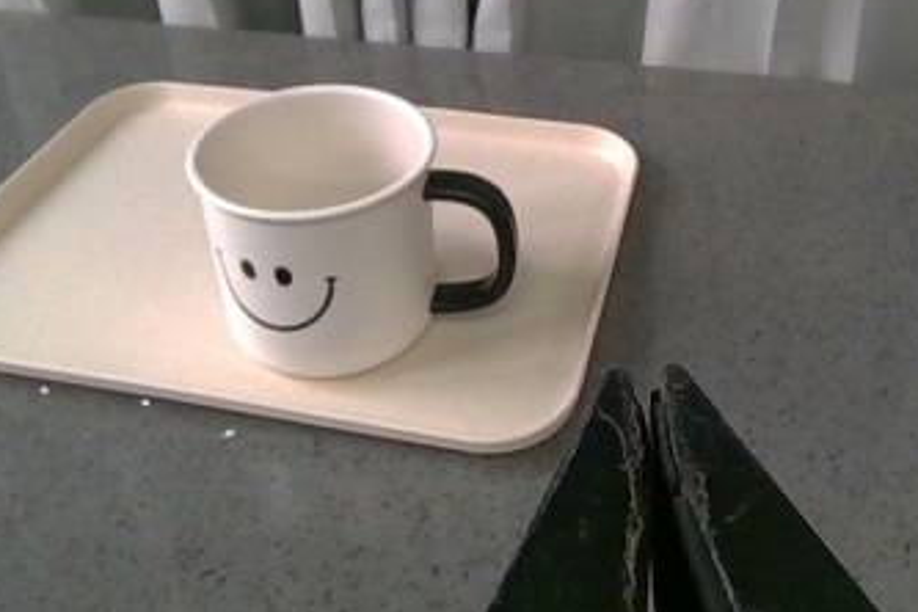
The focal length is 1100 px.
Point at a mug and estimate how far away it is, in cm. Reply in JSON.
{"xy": [315, 180], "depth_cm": 47.6}
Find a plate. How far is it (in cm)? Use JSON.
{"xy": [75, 279], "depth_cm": 49.3}
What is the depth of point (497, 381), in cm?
43.7
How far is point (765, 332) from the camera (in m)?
0.463
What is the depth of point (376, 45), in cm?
69.1
